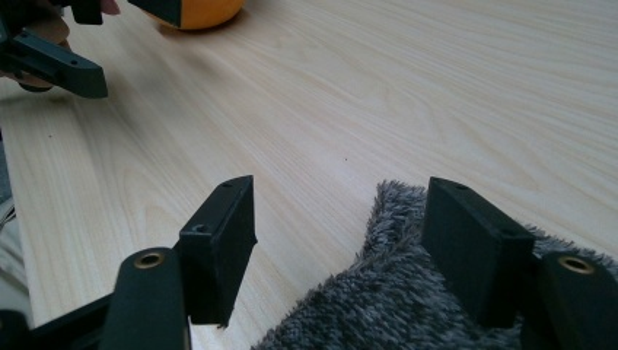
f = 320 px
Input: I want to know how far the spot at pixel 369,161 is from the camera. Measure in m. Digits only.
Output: 0.19
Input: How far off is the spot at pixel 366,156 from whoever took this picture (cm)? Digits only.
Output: 20
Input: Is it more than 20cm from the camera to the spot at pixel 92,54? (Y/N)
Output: Y
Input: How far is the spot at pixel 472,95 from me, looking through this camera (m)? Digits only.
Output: 0.22
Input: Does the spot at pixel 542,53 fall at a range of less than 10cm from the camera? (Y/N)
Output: N
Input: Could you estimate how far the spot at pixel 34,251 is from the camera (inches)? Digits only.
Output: 7
